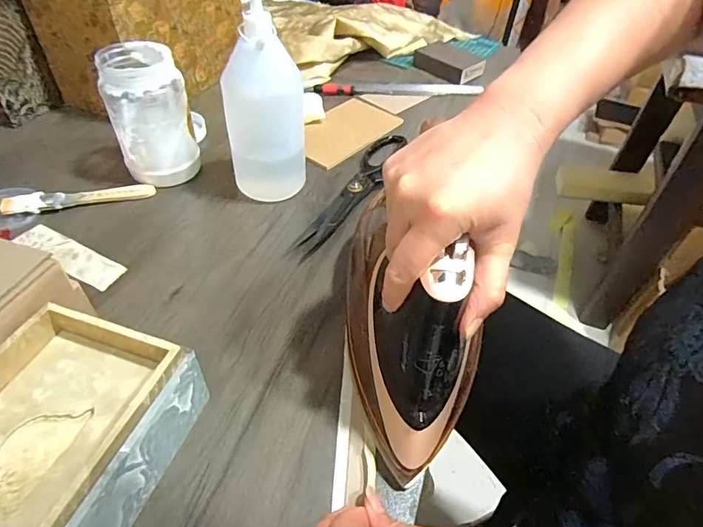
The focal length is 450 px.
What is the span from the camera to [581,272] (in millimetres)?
1425

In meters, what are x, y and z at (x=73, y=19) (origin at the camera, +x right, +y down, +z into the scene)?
(-0.305, -0.267, 0.502)

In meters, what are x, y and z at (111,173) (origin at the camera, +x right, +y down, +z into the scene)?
(-0.269, -0.101, 0.508)

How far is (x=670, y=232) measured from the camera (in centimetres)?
107.9

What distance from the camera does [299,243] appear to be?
43.7 cm

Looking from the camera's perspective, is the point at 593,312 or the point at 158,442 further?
the point at 593,312

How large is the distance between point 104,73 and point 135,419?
0.33 metres

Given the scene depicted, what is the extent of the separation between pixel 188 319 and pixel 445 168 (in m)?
0.24

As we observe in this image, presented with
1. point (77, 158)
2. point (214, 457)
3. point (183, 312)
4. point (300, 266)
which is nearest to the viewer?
point (214, 457)

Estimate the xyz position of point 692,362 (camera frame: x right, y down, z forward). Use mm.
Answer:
(164, 48, 213)

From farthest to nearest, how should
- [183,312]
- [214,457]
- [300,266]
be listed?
[300,266]
[183,312]
[214,457]

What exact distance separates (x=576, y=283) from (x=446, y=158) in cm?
130.7

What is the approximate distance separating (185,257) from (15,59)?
347 millimetres

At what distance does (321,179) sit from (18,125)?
385 mm

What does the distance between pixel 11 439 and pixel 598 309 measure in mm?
1420

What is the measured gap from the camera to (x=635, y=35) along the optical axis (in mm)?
290

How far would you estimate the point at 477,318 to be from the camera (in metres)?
0.26

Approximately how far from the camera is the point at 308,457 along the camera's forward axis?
29.8 centimetres

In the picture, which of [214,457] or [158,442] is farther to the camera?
[214,457]

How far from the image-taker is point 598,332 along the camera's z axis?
1.32 m

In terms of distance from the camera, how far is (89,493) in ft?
0.73

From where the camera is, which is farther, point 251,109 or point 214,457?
point 251,109

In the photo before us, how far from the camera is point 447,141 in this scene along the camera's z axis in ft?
0.88
